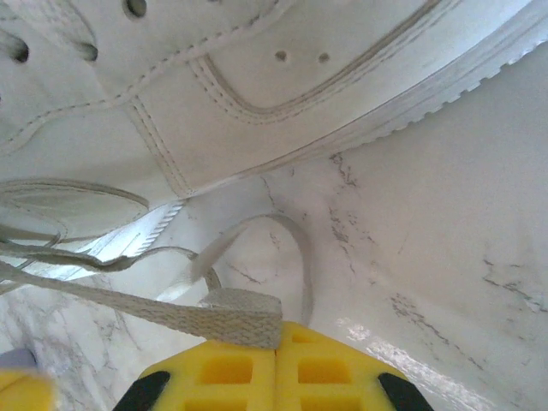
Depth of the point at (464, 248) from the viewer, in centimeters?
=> 9.5 cm
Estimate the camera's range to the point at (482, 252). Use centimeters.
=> 9.2 cm
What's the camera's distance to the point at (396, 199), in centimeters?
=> 10.4 cm
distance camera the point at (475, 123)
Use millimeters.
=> 89 mm
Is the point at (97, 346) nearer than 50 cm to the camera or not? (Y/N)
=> Y
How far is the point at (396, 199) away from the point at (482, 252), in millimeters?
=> 27 mm
